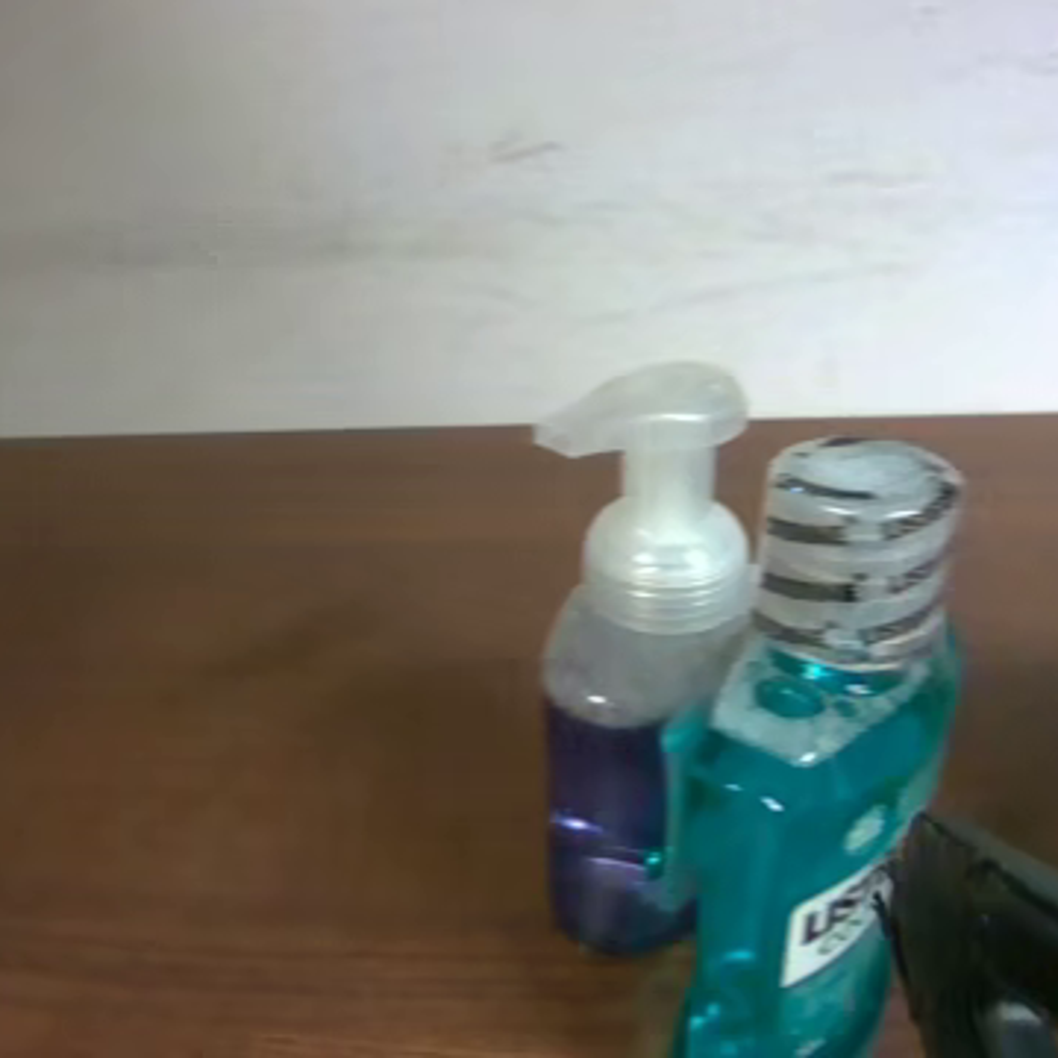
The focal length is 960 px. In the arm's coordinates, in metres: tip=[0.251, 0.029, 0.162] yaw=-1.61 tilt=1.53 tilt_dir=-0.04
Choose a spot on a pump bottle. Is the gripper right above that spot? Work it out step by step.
Pump bottle: at (630, 721)
Going straight down, the gripper lands: below the picture
Gap right in the picture ~ 0.041 m
Gap up in the picture ~ 0.118 m
Picture right, in the arm's axes = (cos(yaw), sin(yaw)) = (cos(-1.61), sin(-1.61)) = (-0.039, -0.999)
Picture up, in the arm's axes = (-sin(yaw), cos(yaw)) = (0.999, -0.039)
Move = gap right * picture right + gap up * picture up = 0.041 * (-0.039, -0.999) + 0.118 * (0.999, -0.039) = (0.116, -0.046) m
New position = tip + move = (0.251, 0.029) + (0.116, -0.046) = (0.367, -0.017) m
Length of the move = sqrt(0.116**2 + (-0.046)**2) = 0.125 m
Lined up (within 0.02 m)? 0.125 >= 0.02, so no
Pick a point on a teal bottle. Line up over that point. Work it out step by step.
Teal bottle: at (824, 794)
Going straight down, the gripper lands: below the picture
Gap right in the picture ~ 0.064 m
Gap up in the picture ~ 0.056 m
Picture right, in the arm's axes = (cos(yaw), sin(yaw)) = (cos(-1.61), sin(-1.61)) = (-0.039, -0.999)
Picture up, in the arm's axes = (-sin(yaw), cos(yaw)) = (0.999, -0.039)
Move = gap right * picture right + gap up * picture up = 0.064 * (-0.039, -0.999) + 0.056 * (0.999, -0.039) = (0.053, -0.066) m
New position = tip + move = (0.251, 0.029) + (0.053, -0.066) = (0.304, -0.037) m
Length of the move = sqrt(0.053**2 + (-0.066)**2) = 0.085 m
Lined up already (within 0.02 m)? 0.085 >= 0.02, so no
